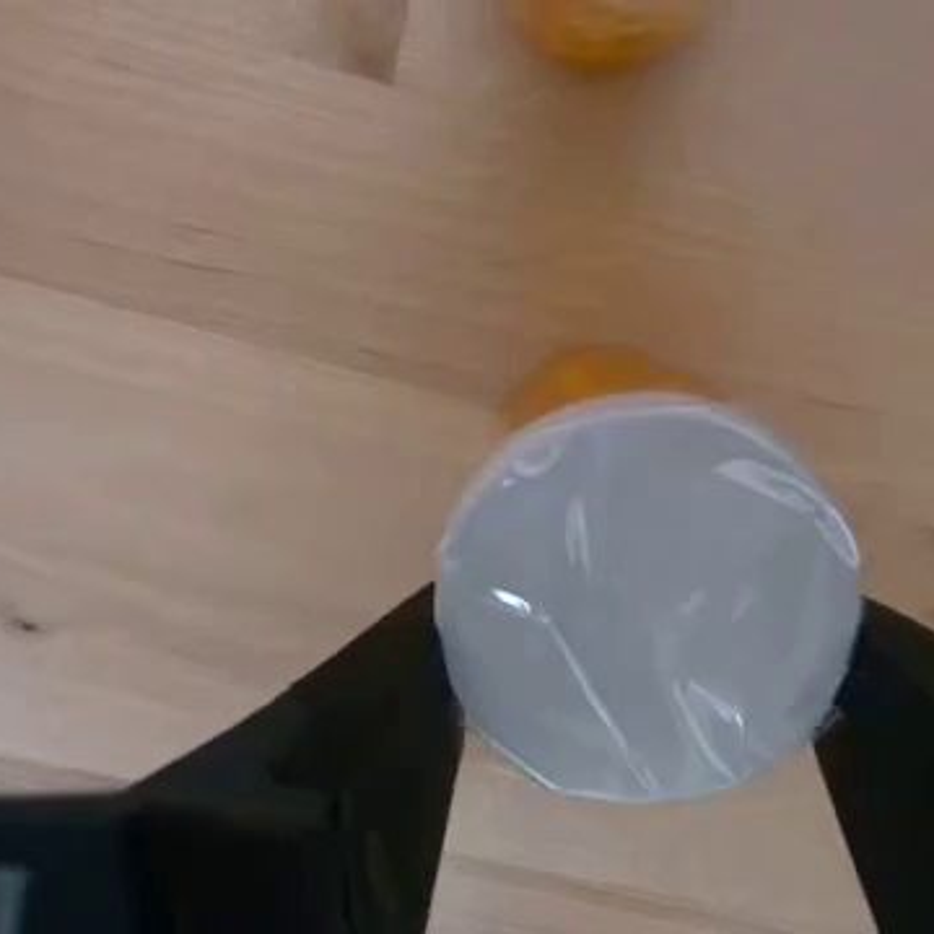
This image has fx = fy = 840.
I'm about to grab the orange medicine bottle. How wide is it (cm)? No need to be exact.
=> 5cm
